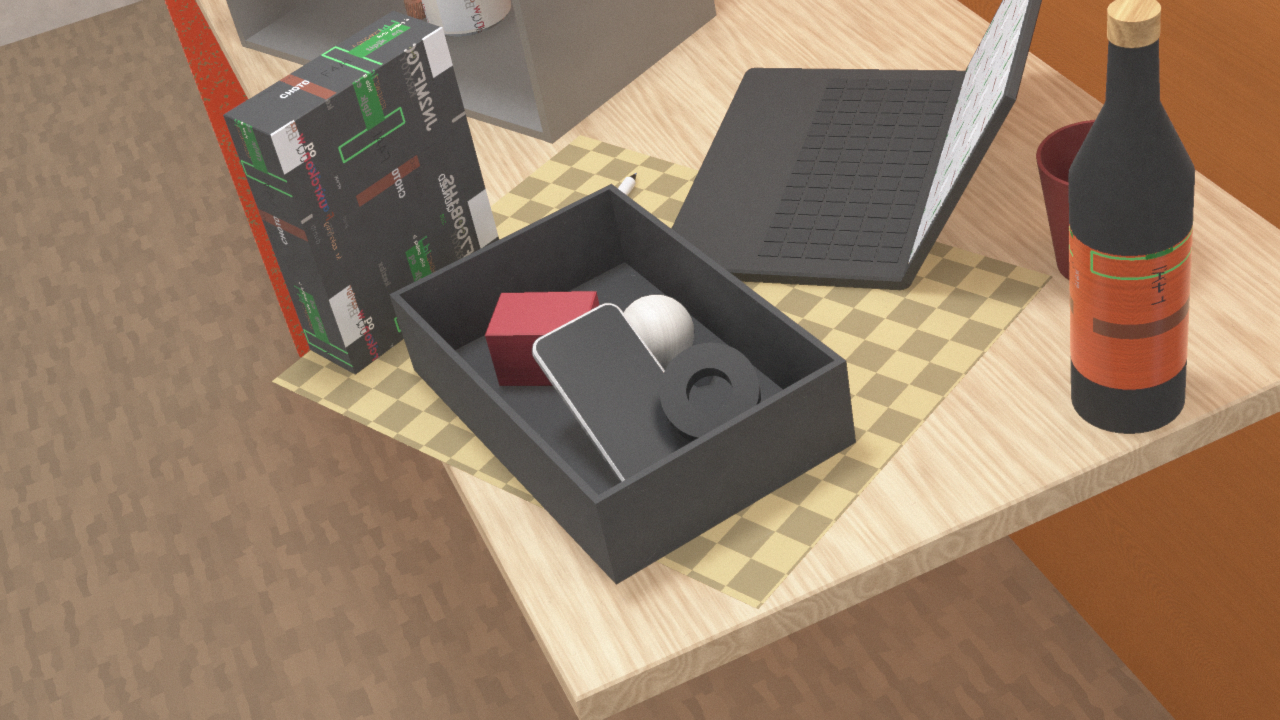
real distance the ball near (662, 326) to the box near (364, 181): 0.25 meters
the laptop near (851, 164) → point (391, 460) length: 1.43 meters
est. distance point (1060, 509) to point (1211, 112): 0.55 meters
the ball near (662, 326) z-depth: 1.26 meters
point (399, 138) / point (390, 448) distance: 1.48 meters
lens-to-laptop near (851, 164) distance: 1.44 meters
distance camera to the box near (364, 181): 1.29 meters
